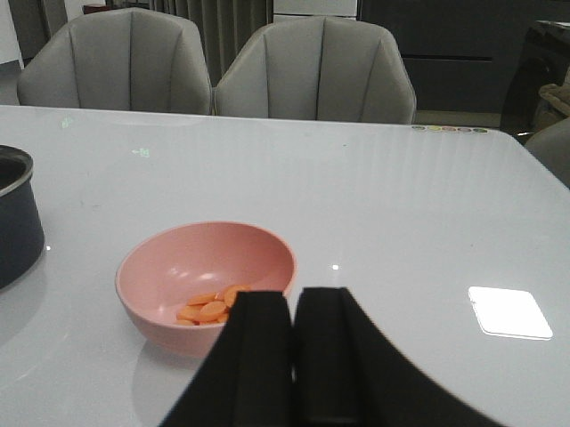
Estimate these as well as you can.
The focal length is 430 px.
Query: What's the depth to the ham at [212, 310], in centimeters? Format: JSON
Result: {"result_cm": 35.2}
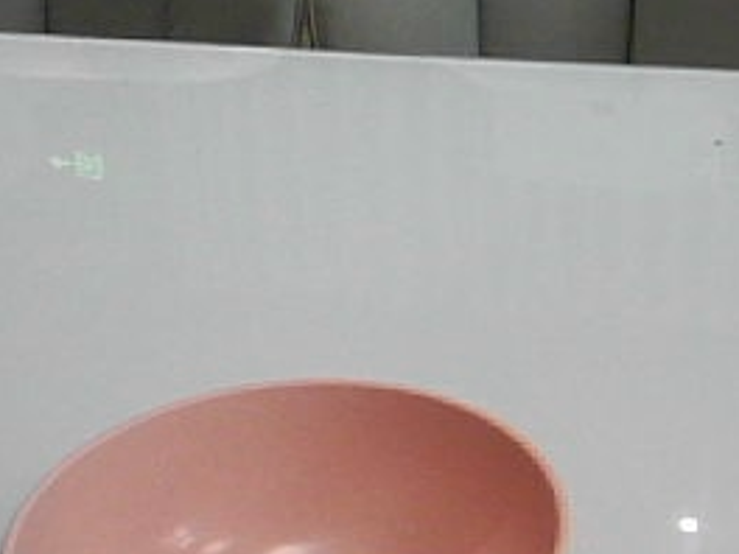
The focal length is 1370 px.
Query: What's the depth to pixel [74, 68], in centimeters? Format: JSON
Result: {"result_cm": 85.7}
